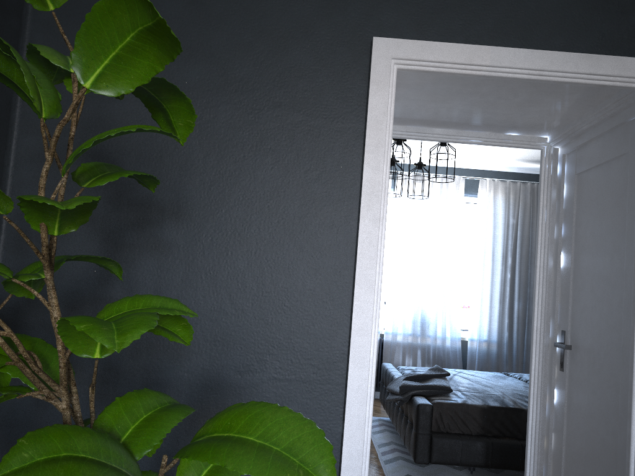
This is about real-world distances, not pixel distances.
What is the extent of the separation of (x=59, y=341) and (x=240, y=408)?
15.2 inches

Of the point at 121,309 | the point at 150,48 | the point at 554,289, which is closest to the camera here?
the point at 150,48

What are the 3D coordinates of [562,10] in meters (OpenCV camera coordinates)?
(0.97, -0.94, 2.18)

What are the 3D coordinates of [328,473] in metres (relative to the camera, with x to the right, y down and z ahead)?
(0.02, 0.32, 0.77)

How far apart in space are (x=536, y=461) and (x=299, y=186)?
2028 mm

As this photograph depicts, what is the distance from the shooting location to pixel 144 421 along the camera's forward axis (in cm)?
104

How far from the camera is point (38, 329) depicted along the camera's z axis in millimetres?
2075

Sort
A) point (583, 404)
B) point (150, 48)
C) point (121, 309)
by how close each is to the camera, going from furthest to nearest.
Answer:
1. point (583, 404)
2. point (121, 309)
3. point (150, 48)

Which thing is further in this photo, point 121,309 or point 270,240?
point 270,240

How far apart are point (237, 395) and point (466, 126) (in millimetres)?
1891

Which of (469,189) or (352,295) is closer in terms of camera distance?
(352,295)

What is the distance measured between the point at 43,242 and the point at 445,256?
597 cm

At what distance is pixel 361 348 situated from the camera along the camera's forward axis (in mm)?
2037

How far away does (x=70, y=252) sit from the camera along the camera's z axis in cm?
210

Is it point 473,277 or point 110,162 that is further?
point 473,277

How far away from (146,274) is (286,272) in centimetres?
53

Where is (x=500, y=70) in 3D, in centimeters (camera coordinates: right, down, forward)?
(71, -69, 214)

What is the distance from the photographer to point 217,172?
6.96ft

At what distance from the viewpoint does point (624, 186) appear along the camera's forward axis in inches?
94.6

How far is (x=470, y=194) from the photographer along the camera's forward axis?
698 cm

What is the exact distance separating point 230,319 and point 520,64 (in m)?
1.48

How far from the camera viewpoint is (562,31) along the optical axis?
2.17 meters

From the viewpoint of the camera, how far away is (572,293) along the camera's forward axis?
2.81 m
